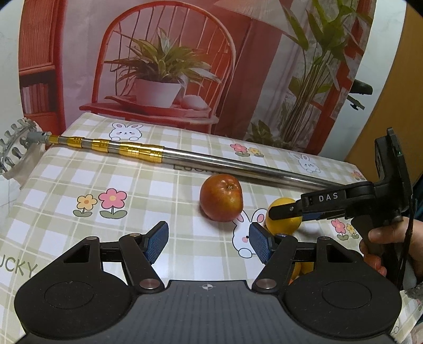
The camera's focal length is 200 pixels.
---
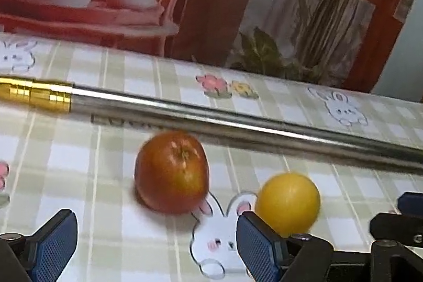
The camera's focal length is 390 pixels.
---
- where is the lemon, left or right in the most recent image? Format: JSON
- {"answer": "right"}
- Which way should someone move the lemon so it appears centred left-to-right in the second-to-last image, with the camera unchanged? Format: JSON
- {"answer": "left"}
